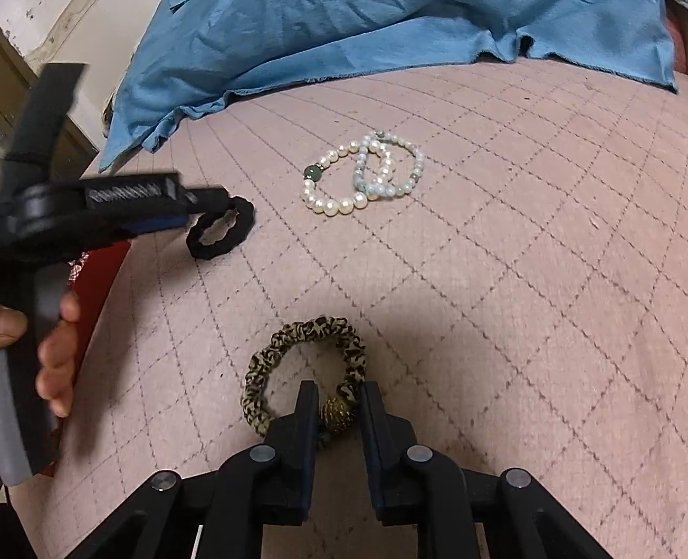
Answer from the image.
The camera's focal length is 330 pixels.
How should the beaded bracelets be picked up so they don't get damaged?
Gently, without pulling on the string
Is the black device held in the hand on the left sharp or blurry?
Somewhat blurry
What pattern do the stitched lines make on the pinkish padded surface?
A diamond grid
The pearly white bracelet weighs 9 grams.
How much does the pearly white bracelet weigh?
9 grams
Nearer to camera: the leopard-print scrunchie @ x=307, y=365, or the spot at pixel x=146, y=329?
the leopard-print scrunchie @ x=307, y=365
